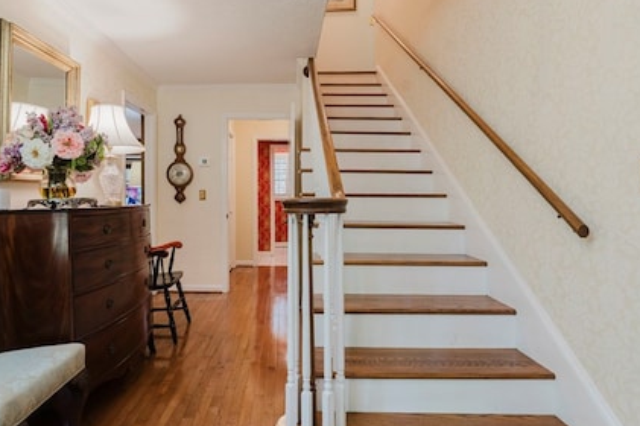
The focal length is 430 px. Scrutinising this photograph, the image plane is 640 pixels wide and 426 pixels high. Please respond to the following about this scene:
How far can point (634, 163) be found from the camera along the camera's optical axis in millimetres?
1520

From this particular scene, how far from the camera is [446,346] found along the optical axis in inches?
85.3

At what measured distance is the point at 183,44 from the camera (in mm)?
3464

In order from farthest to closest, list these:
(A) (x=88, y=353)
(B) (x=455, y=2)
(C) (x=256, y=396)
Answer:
(B) (x=455, y=2) → (C) (x=256, y=396) → (A) (x=88, y=353)

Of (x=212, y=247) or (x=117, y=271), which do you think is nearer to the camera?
(x=117, y=271)

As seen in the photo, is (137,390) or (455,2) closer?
(137,390)

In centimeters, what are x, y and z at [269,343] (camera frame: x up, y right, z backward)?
(-98, -39, -326)

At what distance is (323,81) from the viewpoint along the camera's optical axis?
4988 millimetres

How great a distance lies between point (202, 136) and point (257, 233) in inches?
107

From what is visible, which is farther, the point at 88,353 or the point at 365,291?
the point at 365,291

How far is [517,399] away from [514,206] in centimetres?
89

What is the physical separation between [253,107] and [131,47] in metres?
1.64

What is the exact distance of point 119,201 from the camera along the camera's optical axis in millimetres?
3317

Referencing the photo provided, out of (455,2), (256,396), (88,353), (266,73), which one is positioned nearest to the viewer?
(88,353)

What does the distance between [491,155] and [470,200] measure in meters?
0.36

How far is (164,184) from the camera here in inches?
191

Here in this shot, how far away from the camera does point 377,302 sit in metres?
2.26

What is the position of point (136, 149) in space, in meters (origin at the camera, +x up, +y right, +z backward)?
(0.43, -1.25, -2.78)

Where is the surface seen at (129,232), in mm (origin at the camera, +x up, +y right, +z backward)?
(-110, -1129, -2446)

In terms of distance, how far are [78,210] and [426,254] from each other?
198cm

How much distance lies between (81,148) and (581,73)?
7.23 feet

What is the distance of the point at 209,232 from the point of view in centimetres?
491

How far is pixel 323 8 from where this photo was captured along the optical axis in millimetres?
2899
